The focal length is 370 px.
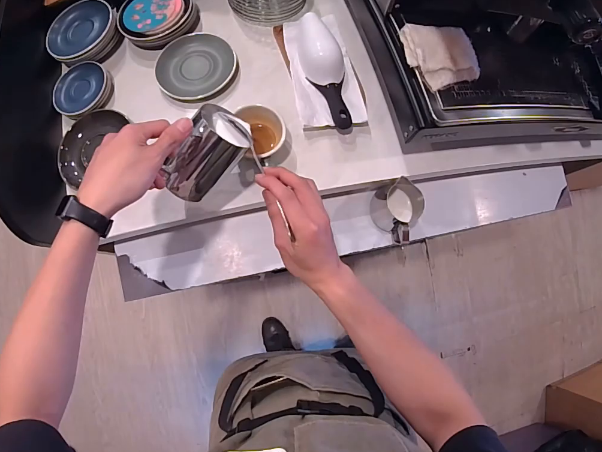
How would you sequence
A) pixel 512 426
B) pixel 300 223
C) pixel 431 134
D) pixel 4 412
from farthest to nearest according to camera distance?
pixel 512 426, pixel 431 134, pixel 300 223, pixel 4 412

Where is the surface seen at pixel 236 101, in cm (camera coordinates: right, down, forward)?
(-10.2, -21.2, 59.2)

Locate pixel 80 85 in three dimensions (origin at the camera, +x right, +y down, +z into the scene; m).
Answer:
(-0.385, -0.273, 0.553)

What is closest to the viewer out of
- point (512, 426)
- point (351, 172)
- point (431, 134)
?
point (431, 134)

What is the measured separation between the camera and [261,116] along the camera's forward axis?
1.847 ft

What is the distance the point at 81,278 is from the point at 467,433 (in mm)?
420

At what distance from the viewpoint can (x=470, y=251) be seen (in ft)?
4.937

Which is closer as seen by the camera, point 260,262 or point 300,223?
point 300,223

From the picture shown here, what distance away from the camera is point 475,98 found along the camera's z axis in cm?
48.0

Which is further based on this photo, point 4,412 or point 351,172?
point 351,172

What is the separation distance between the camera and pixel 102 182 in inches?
12.11

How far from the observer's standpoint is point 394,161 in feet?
1.939

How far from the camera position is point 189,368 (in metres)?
1.347

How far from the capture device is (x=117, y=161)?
1.045 feet

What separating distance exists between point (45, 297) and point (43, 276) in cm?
2.0

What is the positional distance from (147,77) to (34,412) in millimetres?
571

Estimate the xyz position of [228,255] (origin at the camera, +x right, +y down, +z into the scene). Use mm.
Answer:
(-126, 52, 636)

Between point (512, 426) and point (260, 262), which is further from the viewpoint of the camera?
point (512, 426)

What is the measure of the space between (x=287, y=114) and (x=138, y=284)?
39.9 cm

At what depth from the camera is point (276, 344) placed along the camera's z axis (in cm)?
137.2

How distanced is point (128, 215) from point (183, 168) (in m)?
0.186

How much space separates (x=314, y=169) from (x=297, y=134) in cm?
6.4

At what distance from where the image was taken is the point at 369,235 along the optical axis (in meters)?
0.655
